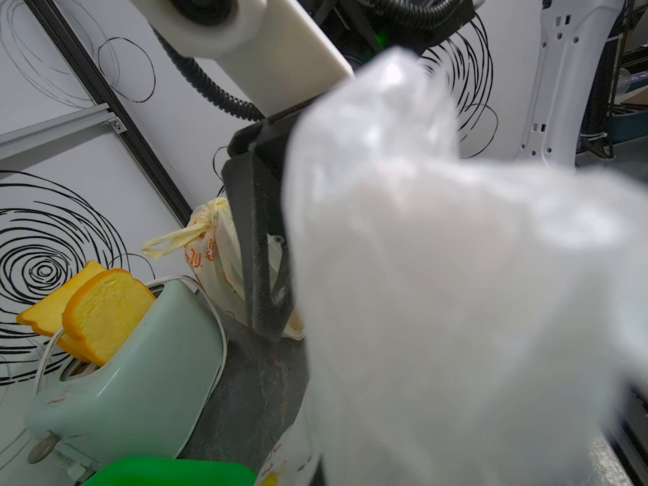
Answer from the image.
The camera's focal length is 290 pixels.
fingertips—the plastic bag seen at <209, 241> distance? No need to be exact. 44 cm
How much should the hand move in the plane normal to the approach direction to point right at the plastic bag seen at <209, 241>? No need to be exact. 24 cm to the left and 14 cm down
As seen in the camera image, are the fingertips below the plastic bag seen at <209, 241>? yes
